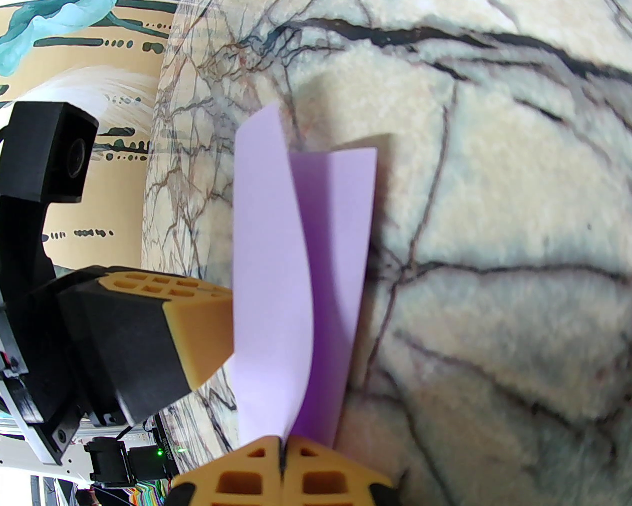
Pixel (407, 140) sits 7.2 centimetres from the camera.
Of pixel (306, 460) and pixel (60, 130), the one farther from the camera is pixel (60, 130).
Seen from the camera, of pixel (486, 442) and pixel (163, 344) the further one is pixel (163, 344).
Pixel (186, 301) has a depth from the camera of 11.0 centimetres.
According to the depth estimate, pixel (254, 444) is 7.7 centimetres from the camera.
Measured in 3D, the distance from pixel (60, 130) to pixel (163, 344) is 9.1 centimetres.
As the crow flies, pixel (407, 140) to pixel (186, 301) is 8.8 centimetres.
